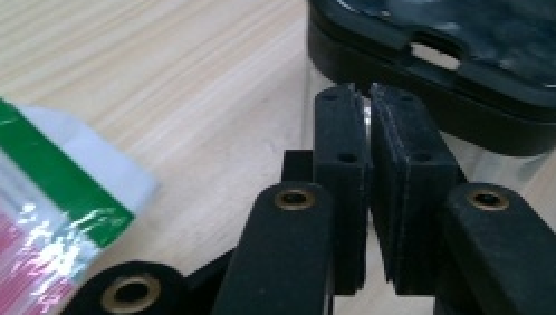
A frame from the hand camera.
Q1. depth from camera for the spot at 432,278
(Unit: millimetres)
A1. 81 mm, roughly.

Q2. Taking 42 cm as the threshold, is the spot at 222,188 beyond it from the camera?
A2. No.

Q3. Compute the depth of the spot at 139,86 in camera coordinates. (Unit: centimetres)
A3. Its depth is about 21.3 cm.

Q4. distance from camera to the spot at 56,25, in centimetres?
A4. Around 23.3 cm.

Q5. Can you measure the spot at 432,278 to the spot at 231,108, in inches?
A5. I'd say 5.5 in.

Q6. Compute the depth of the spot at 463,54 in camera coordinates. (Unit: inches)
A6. I'd say 4.1 in.

